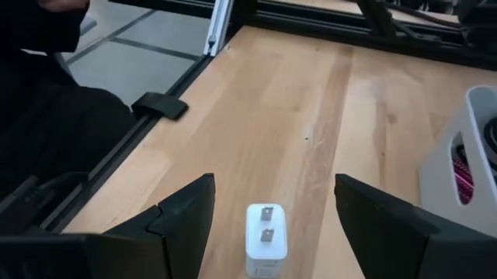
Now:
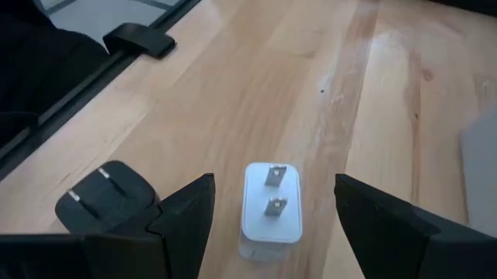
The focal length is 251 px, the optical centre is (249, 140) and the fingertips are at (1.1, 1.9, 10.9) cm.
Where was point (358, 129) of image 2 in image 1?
[336, 168]
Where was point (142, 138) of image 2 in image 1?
[168, 186]
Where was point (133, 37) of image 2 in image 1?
[153, 104]
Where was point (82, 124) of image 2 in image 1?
[121, 177]
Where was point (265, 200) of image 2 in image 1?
[260, 230]
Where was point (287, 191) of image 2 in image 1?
[276, 223]
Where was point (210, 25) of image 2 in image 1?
[214, 89]
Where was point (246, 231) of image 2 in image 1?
[249, 252]
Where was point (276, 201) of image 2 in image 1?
[267, 231]
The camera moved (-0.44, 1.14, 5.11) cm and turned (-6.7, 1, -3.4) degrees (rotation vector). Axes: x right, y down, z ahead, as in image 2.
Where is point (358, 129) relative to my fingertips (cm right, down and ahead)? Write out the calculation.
Match in image 1: (336, 168)
Lens distortion: small
Corrected for the turn = (336, 168) rotated by (6.7, -1, 3.4) degrees = (330, 143)
Shift in x = 330 - 358 = -28 px
Pixels from centre = 330 - 249 = 81 px
Depth = (focal length * move right - pixels from centre * move ahead) / shift = (251 * (-0.44) - 81 * 5.11) / (-28) = (-110.44 - 413.91) / (-28) = -524.35 / (-28) = 18.7 cm
Right of the camera = (x - centre x) * depth / focal length = (358 - 249) * 18.7 / 251 = 8.1 cm
Down from the camera = (y - centre y) * depth / focal length = (129 - 140) * 18.7 / 251 = -0.8 cm
From the fingertips = (right, down, depth) - fingertips = (8.1, -0.8, 18.7) - (1.1, 1.9, 10.9) = (7.0, -2.7, 7.8) cm
Would the fingertips close on that exact spot? no
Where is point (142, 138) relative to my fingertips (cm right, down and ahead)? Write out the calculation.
Match in image 1: (168, 186)
Lens distortion: small
Corrected for the turn = (168, 186) rotated by (6.7, -1, 3.4) degrees = (163, 151)
Shift in x = 163 - 142 = 21 px
Pixels from centre = 163 - 249 = -86 px
Depth = (focal length * move right - pixels from centre * move ahead) / shift = (251 * (-0.44) - (-86) * 5.11) / 21 = (-110.44 - (-439.46)) / 21 = 329.02 / 21 = 15.7 cm
Right of the camera = (x - centre x) * depth / focal length = (142 - 249) * 15.7 / 251 = -6.7 cm
Down from the camera = (y - centre y) * depth / focal length = (138 - 140) * 15.7 / 251 = -0.1 cm
From the fingertips = (right, down, depth) - fingertips = (-6.7, -0.1, 15.7) - (1.1, 1.9, 10.9) = (-7.8, -2.0, 4.8) cm
Would the fingertips close on that exact spot? no
